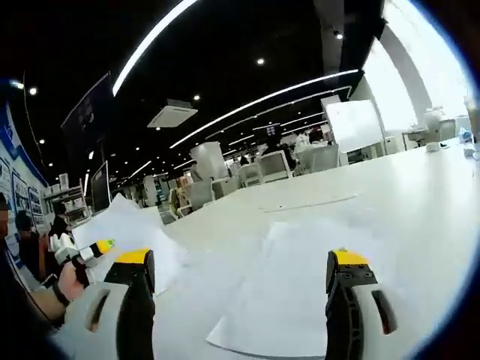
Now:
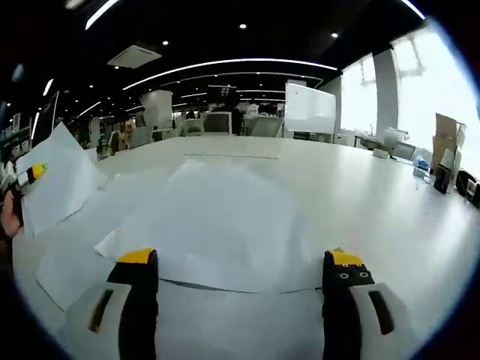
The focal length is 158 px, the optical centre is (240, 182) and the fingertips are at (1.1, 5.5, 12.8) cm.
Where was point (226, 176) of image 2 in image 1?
[320, 232]
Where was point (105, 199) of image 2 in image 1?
[195, 276]
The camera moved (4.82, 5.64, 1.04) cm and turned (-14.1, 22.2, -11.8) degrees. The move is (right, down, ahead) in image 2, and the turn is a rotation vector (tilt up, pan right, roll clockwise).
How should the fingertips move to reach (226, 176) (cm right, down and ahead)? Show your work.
In image 1: (320, 232)
Lens distortion: too large to triangulate
Depth by eye ≈ 30.3 cm
Right of the camera = (x − centre x) × depth ÷ focal length = (226 − 240) × 30.3 ÷ 158 = -2.7 cm
Down from the camera = (y − centre y) × depth ÷ focal length = (176 − 182) × 30.3 ÷ 158 = -1.2 cm
Offset = (right, down, depth) − fingertips = (-2.7, -1.2, 30.3) − (1.1, 5.5, 12.8) = (-3.8, -6.7, 17.5) cm
Between the fingers? no
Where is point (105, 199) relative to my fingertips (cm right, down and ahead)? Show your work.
In image 1: (195, 276)
Lens distortion: too large to triangulate
Depth by eye ≈ 20.1 cm
Right of the camera ≈ -23.7 cm
Down from the camera ≈ 3.0 cm
Offset = (right, down, depth) − fingertips = (-23.7, 3.0, 20.1) − (1.1, 5.5, 12.8) = (-24.8, -2.5, 7.3) cm
Between the fingers? no
